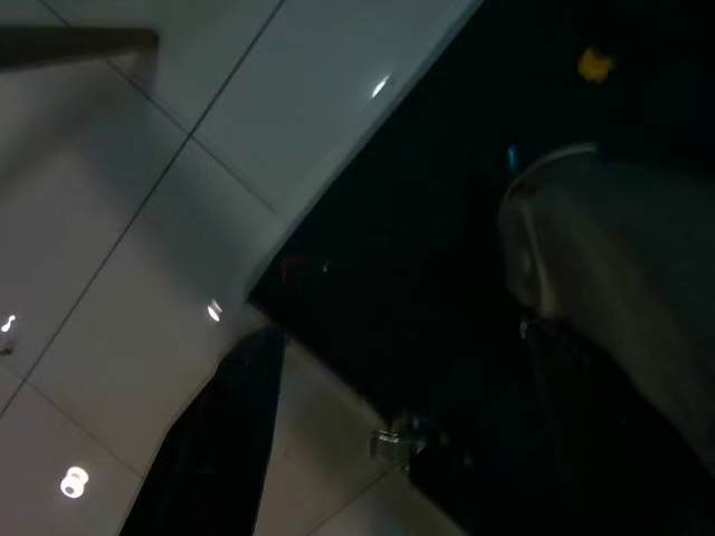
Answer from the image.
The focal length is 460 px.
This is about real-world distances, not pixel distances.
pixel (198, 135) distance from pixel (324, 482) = 61 centimetres
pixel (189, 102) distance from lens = 69 centimetres
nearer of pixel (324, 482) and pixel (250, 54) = Pixel (250, 54)
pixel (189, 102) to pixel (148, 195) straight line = 17 centimetres
